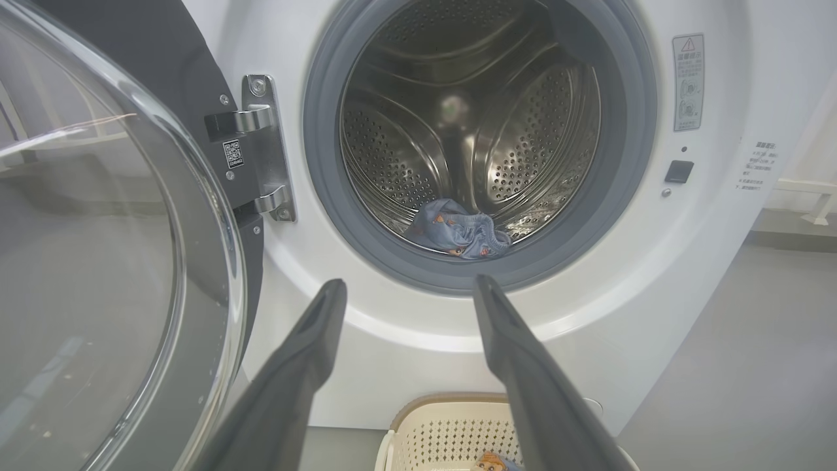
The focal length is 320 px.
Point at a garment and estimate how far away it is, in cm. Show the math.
Position in the image: (446, 229)
Opposite edges: (417, 214), (505, 252)
Apparent span = √((505 - 417)² + (252 - 214)²) = 96 px
True span ≈ 13.4 cm
Distance = focal length × true span / apparent span = 320 × 13.4 / 96 = 44.7 cm
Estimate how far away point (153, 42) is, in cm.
18.9
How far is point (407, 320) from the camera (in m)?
0.426
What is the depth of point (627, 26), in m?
0.254
